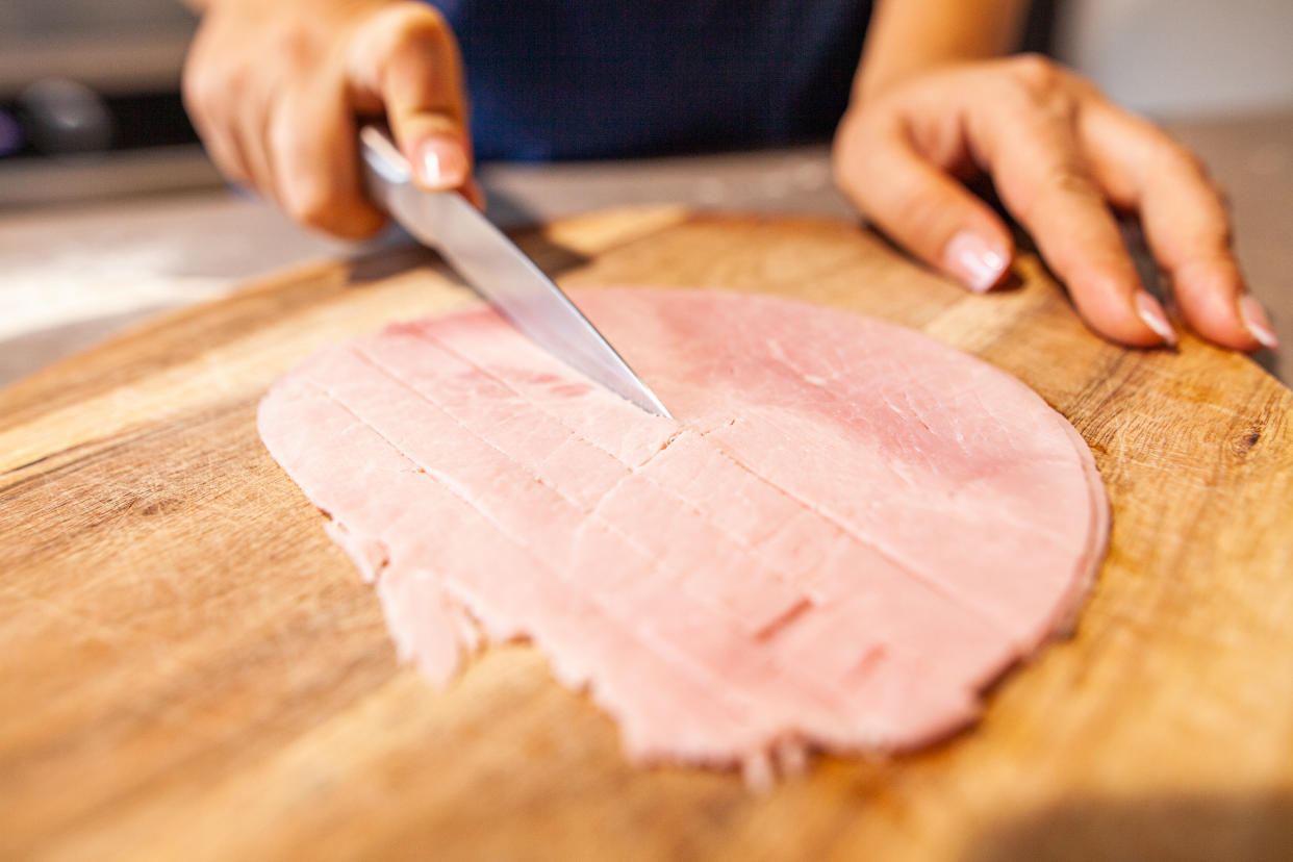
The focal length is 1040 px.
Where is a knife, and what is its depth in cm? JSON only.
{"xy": [497, 271], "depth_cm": 24.1}
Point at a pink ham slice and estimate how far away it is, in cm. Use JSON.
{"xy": [705, 515], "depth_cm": 18.3}
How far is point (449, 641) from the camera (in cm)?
16.8
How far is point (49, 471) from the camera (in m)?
0.207
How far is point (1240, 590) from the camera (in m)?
0.171
